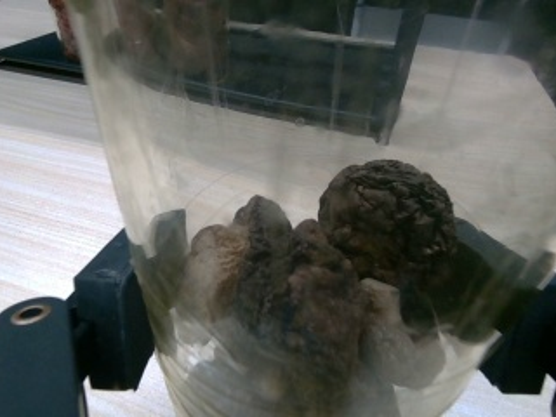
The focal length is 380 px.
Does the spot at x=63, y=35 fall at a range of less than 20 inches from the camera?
yes

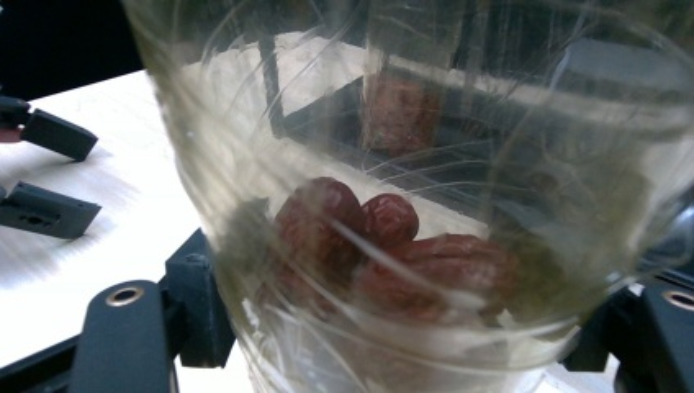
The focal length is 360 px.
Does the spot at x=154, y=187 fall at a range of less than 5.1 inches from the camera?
no

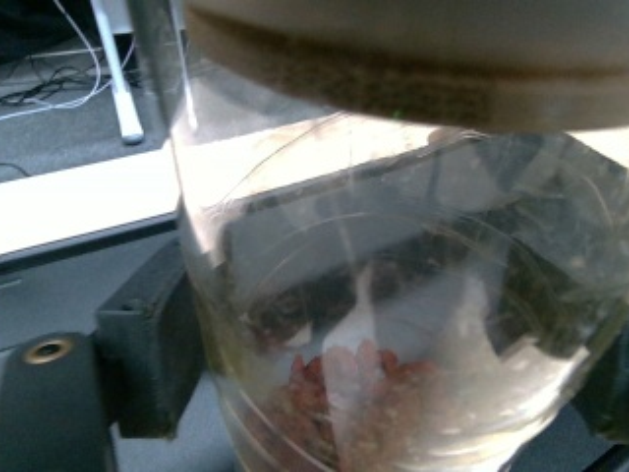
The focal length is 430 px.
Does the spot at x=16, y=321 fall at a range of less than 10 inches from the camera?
yes

